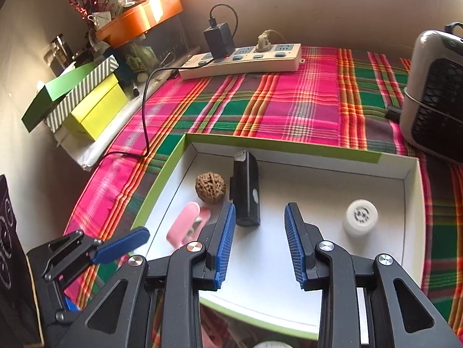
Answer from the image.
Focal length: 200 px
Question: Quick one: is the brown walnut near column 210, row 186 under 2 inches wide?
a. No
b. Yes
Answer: b

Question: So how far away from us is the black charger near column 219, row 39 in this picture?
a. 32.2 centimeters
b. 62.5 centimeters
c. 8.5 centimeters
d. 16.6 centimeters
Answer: a

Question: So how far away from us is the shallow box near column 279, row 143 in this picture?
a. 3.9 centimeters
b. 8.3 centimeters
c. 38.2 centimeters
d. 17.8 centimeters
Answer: d

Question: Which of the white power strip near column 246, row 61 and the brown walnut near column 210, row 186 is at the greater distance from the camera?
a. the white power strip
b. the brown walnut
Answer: a

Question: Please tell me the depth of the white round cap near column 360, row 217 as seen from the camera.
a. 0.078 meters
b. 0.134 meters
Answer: b

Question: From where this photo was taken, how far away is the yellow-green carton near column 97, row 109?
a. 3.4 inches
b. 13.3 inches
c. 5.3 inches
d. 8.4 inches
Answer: b

